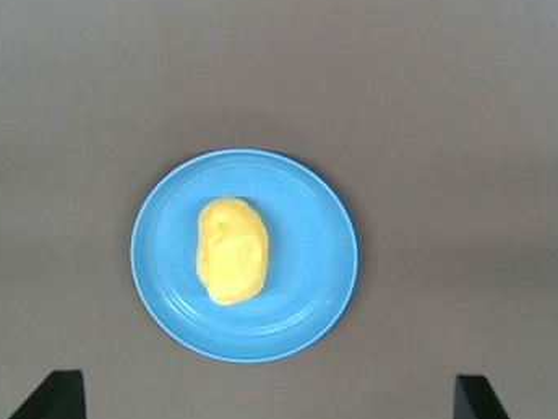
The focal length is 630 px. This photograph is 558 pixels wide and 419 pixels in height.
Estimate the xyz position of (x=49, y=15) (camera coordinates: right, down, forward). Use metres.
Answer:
(-0.192, -0.163, 0.525)

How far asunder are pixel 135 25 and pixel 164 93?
0.201ft

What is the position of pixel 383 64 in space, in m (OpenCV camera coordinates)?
(0.088, -0.122, 0.518)

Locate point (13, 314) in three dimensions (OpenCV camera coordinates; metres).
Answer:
(-0.247, 0.097, 0.610)

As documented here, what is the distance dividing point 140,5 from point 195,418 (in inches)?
15.28

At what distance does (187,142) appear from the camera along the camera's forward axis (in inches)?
21.61

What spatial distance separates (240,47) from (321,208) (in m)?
0.153

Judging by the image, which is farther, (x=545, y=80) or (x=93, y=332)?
(x=93, y=332)

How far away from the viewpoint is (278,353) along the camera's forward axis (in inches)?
22.86

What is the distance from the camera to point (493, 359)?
0.588 m

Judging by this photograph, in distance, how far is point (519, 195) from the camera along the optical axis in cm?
54.3

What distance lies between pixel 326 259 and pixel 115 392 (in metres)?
0.247

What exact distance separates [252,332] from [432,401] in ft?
0.609

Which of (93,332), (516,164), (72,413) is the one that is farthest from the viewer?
(93,332)

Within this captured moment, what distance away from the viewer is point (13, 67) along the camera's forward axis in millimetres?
540

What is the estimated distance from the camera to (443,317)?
0.580 m

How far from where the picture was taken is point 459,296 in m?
0.573

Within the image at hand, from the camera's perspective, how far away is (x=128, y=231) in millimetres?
578

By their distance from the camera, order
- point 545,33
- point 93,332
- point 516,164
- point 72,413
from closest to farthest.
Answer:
1. point 72,413
2. point 545,33
3. point 516,164
4. point 93,332

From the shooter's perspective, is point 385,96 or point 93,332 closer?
point 385,96

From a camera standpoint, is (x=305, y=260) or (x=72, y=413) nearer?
(x=72, y=413)

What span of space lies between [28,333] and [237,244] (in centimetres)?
23.8

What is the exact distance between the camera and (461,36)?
0.507 metres
